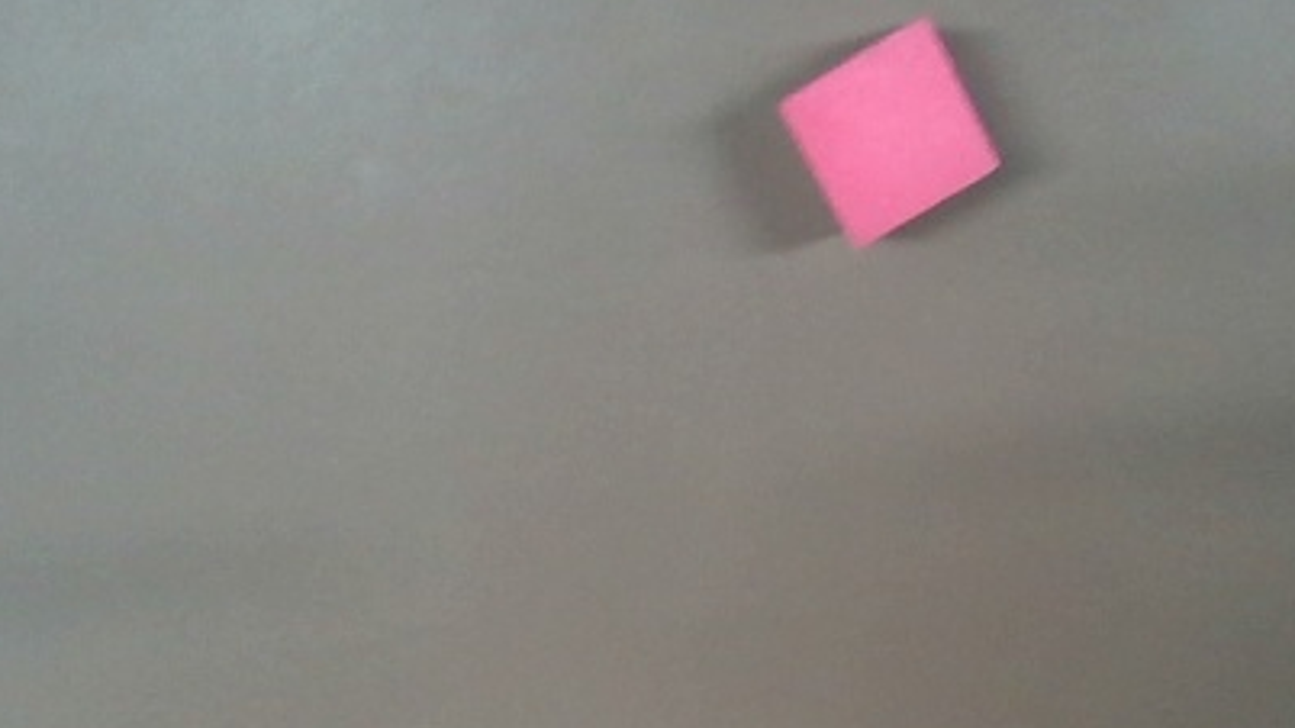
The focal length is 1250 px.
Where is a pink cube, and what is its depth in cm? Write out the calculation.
Location: (890, 133)
Edge pixels: (812, 174), (966, 93)
Size in the image = √((966 − 812)² + (174 − 93)²) = 174 px
Physical size ≈ 6.1 cm
Depth = focal length × physical size ÷ size in the image = 1250 × 6.1 ÷ 174 = 43.8 cm
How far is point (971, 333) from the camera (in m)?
0.528
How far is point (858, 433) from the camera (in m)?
0.543
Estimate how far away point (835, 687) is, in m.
0.583
